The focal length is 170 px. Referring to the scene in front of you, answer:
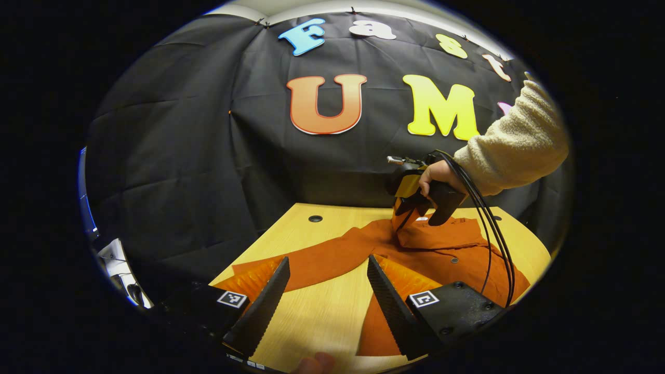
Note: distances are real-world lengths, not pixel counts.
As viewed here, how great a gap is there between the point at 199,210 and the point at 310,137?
57.7 centimetres

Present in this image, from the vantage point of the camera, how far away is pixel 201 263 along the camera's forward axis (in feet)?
1.727

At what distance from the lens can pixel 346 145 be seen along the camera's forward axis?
57.5 centimetres

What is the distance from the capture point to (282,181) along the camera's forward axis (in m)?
0.722

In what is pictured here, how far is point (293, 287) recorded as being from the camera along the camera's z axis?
283 mm

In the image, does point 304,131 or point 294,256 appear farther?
point 304,131

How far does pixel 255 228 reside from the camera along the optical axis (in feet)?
2.427

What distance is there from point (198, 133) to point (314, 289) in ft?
2.377

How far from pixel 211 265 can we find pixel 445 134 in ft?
3.937

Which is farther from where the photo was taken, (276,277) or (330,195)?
(330,195)

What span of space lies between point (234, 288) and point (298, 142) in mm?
594

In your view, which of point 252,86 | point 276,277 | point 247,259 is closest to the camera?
point 276,277

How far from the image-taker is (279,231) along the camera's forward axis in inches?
20.97

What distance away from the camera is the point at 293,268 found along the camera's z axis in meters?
0.346

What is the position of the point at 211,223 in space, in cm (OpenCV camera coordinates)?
(-52.9, 16.3, 58.1)

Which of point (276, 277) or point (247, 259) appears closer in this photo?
point (276, 277)

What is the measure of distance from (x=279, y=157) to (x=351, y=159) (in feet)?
0.965

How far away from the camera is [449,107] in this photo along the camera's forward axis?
445 millimetres

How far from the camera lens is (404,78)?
45.1 centimetres

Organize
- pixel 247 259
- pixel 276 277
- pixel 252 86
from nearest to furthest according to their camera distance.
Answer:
pixel 276 277, pixel 247 259, pixel 252 86

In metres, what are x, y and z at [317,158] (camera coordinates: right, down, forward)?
(-0.052, -0.136, 0.610)

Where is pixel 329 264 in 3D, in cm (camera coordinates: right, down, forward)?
(-0.6, 20.1, 36.2)

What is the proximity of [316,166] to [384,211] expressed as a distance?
348 millimetres
